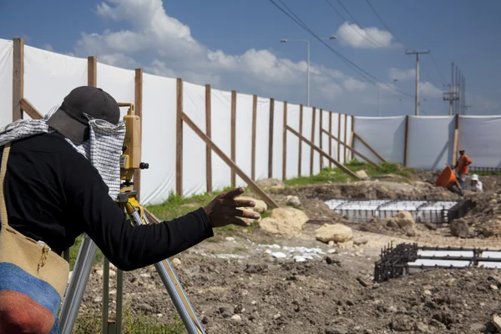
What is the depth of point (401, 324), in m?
4.547
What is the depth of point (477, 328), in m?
4.434
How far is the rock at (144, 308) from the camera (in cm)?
476.6
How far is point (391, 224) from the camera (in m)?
11.148
